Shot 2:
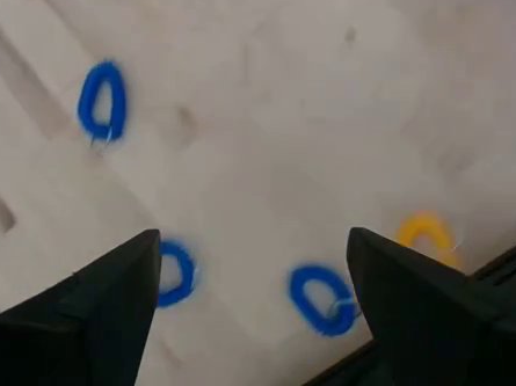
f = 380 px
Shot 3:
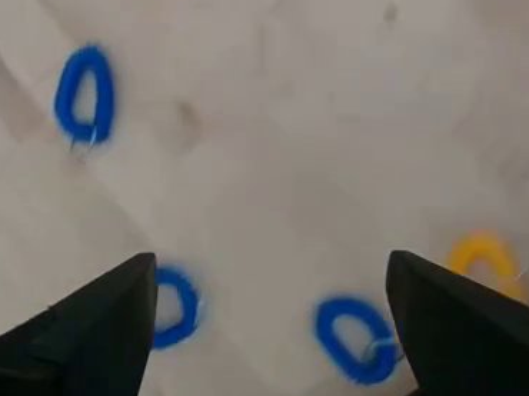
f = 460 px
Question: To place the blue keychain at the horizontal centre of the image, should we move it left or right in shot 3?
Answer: Right

